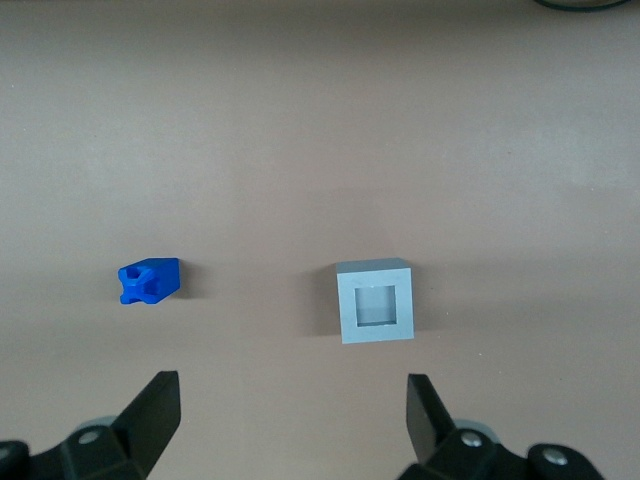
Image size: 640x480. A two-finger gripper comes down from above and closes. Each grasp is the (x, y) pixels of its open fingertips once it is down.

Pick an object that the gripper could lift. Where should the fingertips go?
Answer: [[118, 267], [167, 299]]

